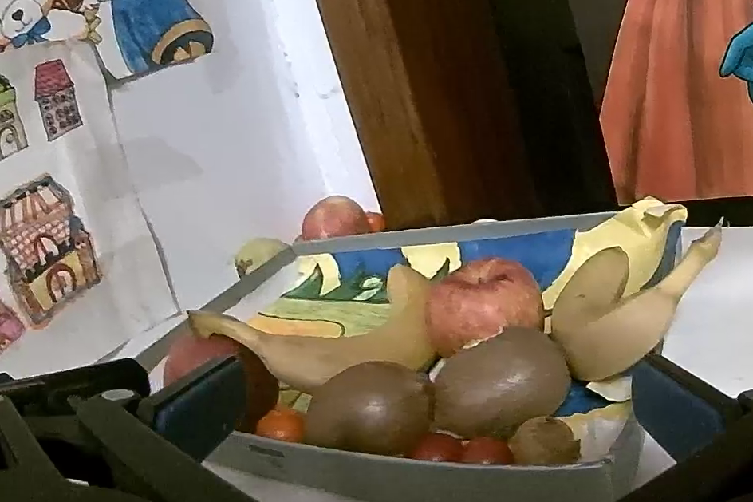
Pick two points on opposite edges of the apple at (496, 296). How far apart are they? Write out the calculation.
Actual size ≈ 6.3 cm
Opposite edges: (428, 318), (537, 284)
Apparent size = √((537 - 428)² + (318 - 284)²) = 114 px
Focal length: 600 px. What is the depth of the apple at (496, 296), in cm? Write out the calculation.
Distance = focal length × actual size / apparent size = 600 × 6.3 / 114 = 33.2 cm
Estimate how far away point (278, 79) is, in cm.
61.0
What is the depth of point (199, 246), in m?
0.522
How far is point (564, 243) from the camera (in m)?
0.432
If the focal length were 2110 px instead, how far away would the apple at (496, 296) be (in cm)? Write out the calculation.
Distance = focal length × actual size / apparent size = 2110 × 6.3 / 114 = 116.6 cm
